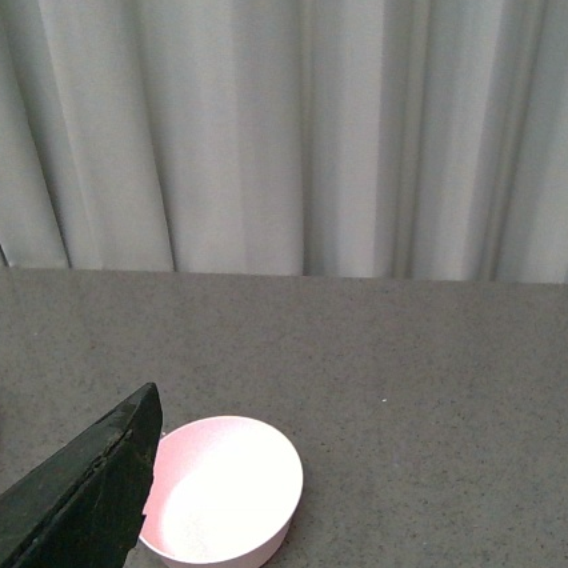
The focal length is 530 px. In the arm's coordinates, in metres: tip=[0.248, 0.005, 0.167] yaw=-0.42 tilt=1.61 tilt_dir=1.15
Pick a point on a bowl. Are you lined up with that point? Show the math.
Bowl: pixel (220, 495)
Spot straight below the gripper: below the image
Error right in the image ≈ -0.095 m
Error up in the image ≈ 0.211 m
Image right, in the arm's axes = (cos(yaw), sin(yaw)) = (cos(-0.42), sin(-0.42)) = (0.913, -0.408)
Image up, in the arm's axes = (-sin(yaw), cos(yaw)) = (0.408, 0.913)
Move = error right · image right + error up · image up = -0.095 · (0.913, -0.408) + 0.211 · (0.408, 0.913) = (-0.001, 0.231) m
Goal = tip + move = (0.248, 0.005) + (-0.001, 0.231) = (0.247, 0.236) m
Length of the move = √((-0.001)² + 0.231²) = 0.231 m
Lined up (within 0.02 m)? 0.231 ≥ 0.02, so no
